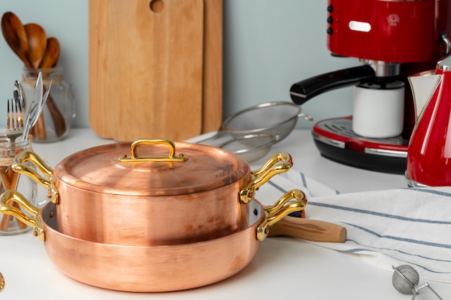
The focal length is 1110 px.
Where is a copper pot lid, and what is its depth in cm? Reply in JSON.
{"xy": [152, 169], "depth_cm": 130.6}
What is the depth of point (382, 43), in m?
1.69
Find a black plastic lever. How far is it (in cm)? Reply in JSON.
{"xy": [330, 83], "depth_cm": 168.8}
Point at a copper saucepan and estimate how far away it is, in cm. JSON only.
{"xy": [150, 191], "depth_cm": 125.8}
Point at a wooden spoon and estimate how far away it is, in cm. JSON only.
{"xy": [50, 103], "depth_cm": 185.6}
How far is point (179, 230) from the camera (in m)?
1.27
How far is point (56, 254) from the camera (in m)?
1.31
